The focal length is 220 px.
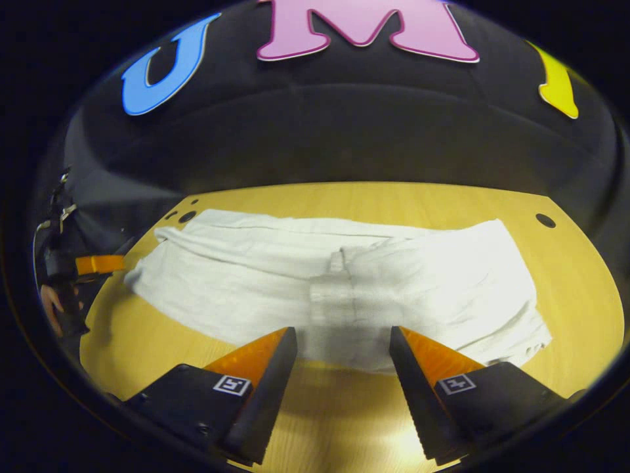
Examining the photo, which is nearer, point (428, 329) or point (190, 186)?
point (428, 329)

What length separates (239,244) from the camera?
1.037 ft

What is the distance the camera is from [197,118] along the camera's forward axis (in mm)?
354

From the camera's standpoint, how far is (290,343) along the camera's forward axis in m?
0.13

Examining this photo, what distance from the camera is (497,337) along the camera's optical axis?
0.372 ft

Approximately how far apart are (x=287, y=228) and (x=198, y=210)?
1.137 feet

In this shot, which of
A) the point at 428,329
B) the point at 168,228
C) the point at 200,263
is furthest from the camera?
the point at 168,228

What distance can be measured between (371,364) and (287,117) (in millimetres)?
452

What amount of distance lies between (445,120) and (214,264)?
1.621 ft

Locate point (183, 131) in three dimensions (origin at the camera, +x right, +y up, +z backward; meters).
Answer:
(-0.340, 0.295, -0.384)

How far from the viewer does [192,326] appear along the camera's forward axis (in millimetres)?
216

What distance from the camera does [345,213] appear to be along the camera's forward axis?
0.38 m

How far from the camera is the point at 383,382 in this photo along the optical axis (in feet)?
0.45

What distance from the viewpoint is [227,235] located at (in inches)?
13.58

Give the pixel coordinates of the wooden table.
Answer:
(578,276)

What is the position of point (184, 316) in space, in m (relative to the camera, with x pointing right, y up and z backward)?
(-0.184, -0.120, -0.228)

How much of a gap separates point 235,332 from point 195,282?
12.0cm

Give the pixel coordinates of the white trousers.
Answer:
[341,283]

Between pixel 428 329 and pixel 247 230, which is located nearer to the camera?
pixel 428 329
